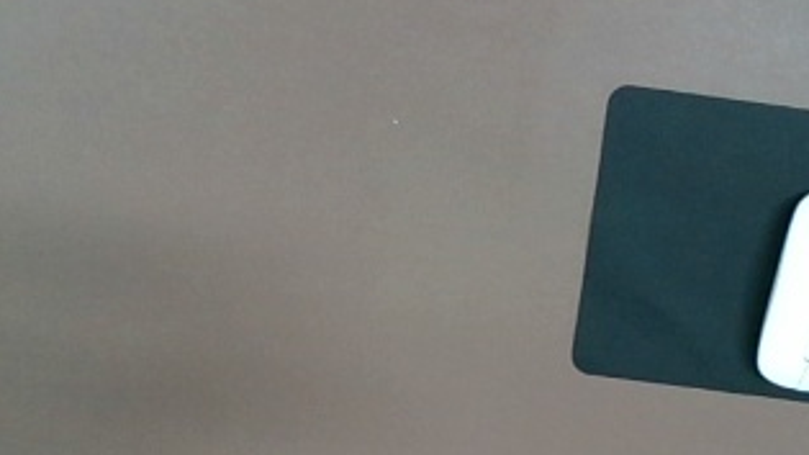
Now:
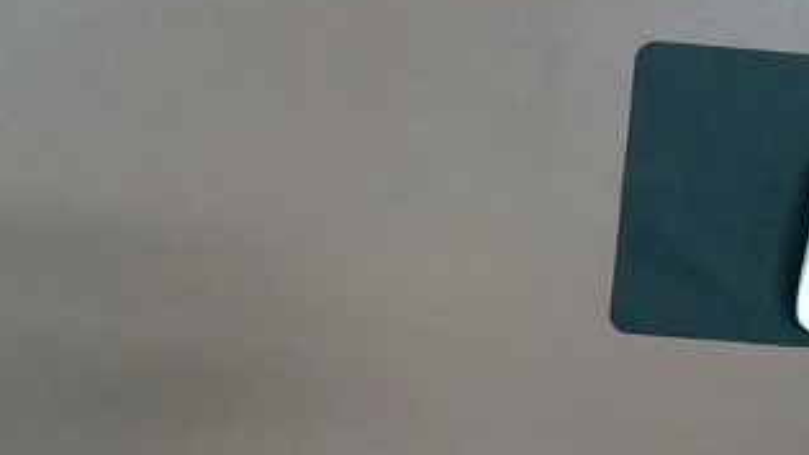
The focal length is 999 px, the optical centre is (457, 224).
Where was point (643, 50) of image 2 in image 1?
[616, 93]
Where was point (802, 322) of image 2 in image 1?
[763, 372]
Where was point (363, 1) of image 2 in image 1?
[341, 31]
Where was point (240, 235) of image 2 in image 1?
[207, 256]
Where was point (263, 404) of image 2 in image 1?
[221, 427]
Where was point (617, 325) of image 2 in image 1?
[579, 365]
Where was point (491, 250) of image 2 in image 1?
[457, 284]
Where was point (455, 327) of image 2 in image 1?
[417, 359]
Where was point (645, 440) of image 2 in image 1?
out of view
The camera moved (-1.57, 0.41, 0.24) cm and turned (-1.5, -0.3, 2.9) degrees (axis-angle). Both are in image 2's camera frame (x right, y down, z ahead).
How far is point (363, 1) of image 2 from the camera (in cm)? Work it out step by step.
Same point in image 1: (341, 31)
Lens distortion: small
Without the rotation = (341, 31) rotated by (1.5, 0.3, -2.9) degrees = (335, 10)
Shift in x = 335 - 363 = -28 px
Pixels from centre = 335 - 457 = -122 px
Depth = (focal length × move right - pixels from centre × move ahead) / shift = (999 × (-1.57) - (-122) × 0.24) / (-28) = (-1568.43 - (-29.28)) / (-28) = -1539.15 / (-28) = 55.0 cm
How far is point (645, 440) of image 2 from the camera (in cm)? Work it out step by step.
Same point in image 1: out of view, so can't triangulate
Estimated depth ≈ 58.0 cm
